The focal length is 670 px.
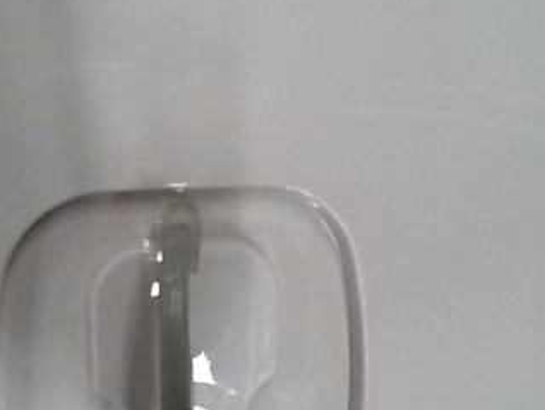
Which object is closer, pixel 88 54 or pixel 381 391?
pixel 88 54

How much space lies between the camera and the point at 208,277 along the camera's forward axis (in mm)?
168

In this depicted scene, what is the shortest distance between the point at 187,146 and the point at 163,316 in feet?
0.137

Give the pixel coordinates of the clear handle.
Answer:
(172, 311)

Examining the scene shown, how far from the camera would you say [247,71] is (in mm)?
163

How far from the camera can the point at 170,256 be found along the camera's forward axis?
162 millimetres

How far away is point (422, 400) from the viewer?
0.194 meters

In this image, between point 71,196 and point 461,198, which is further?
point 461,198

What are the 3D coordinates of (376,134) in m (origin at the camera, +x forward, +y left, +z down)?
(0.177, -0.027, -0.018)

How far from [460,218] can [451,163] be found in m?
0.016

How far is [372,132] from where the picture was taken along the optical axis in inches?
6.94

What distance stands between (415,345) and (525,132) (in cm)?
6.7

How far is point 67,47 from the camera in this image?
0.496ft

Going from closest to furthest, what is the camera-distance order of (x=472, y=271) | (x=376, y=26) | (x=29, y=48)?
(x=29, y=48) → (x=376, y=26) → (x=472, y=271)

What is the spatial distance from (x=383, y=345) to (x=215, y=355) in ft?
0.157

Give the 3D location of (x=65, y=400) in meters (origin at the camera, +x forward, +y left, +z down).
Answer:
(0.161, 0.052, 0.049)

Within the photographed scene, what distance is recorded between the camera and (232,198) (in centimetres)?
16.8

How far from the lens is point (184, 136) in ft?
0.527
